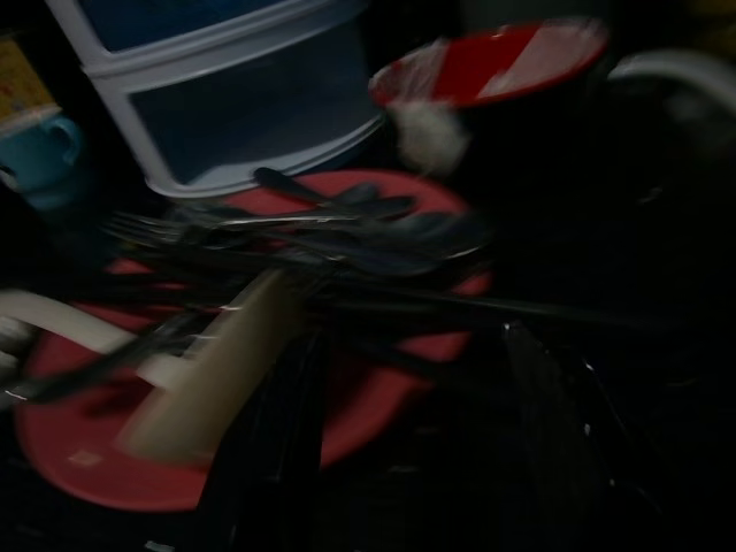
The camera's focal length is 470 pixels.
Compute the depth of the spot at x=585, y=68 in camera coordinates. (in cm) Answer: That's 22.5 centimeters.
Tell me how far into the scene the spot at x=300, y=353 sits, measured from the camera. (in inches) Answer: Close to 3.6 inches.
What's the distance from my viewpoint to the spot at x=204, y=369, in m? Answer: Looks like 0.122 meters.
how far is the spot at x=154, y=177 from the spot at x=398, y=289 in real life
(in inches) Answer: Somewhere around 11.1 inches.
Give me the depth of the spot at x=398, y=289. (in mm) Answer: The spot at x=398, y=289 sits about 175 millimeters away.
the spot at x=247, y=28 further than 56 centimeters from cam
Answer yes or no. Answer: No.
